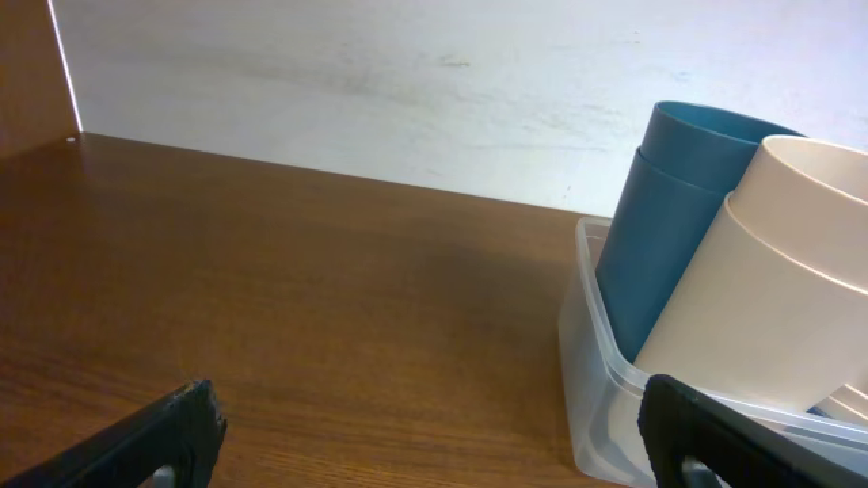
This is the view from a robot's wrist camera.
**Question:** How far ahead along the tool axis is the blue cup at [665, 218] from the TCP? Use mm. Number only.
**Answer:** 162

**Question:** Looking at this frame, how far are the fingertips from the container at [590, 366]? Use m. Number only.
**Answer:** 0.201

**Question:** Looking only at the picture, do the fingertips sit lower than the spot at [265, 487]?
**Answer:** no

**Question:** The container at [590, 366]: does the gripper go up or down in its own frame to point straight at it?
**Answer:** down

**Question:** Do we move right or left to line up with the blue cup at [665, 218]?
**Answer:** right

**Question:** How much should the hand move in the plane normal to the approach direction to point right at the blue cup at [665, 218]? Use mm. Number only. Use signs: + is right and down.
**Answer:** 132, 25

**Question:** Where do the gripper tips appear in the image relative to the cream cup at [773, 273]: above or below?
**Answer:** below

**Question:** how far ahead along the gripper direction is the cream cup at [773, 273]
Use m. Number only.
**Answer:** 0.092

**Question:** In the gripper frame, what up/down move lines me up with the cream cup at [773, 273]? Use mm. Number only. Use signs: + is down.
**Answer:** 21

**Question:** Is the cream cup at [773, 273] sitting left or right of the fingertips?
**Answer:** right

